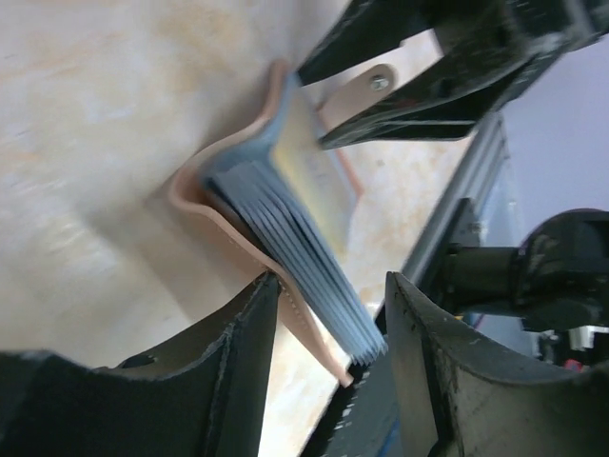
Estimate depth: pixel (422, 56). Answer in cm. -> 37.0 cm.
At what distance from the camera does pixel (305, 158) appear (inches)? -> 8.7 in.
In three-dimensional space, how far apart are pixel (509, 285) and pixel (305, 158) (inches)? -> 8.7 in.
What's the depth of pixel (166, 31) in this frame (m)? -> 0.168 m.
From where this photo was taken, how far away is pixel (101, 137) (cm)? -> 14.7 cm.
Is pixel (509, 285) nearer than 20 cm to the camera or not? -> No.
